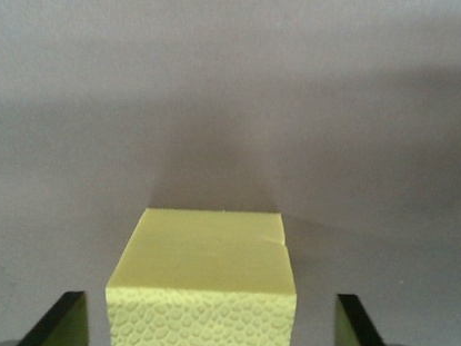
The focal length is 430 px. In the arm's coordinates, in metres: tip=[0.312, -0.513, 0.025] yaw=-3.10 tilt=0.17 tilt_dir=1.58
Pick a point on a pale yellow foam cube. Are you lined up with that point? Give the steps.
Pale yellow foam cube: pixel (201, 293)
Going straight down, the gripper lands at: (210, 319)
Offset right in the picture ≈ 0.000 m
Offset up in the picture ≈ 0.027 m
Picture right, in the arm's axes = (cos(yaw), sin(yaw)) = (cos(-3.10), sin(-3.10)) = (-0.999, -0.042)
Picture up, in the arm's axes = (-sin(yaw), cos(yaw)) = (0.042, -0.999)
Move = offset right · picture right + offset up · picture up = 0.000 · (-0.999, -0.042) + 0.027 · (0.042, -0.999) = (0.001, -0.027) m
New position = tip + move = (0.312, -0.513) + (0.001, -0.027) = (0.313, -0.540) m
Distance to move = √(0.001² + (-0.027)²) = 0.027 m
Lined up (within 0.02 m)? 0.027 ≥ 0.02, so no
